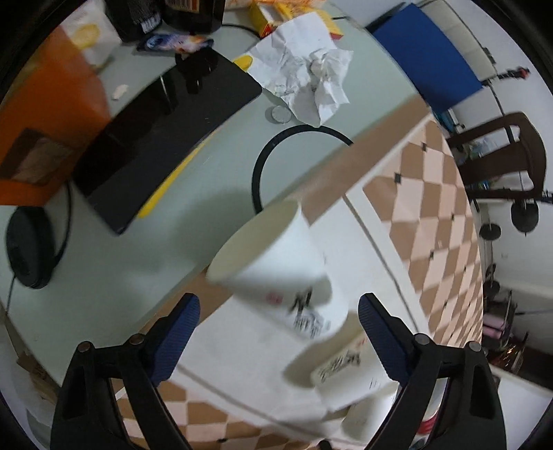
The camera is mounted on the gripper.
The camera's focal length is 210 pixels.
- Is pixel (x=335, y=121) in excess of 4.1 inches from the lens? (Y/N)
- Y
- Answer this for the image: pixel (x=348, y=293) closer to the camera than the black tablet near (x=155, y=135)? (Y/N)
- N
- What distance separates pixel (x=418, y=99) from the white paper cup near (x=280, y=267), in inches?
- 12.1 inches
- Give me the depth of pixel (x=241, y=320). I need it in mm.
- 170 millimeters
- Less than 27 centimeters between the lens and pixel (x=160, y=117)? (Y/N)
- Y
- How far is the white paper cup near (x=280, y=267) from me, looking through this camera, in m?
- 0.109 meters
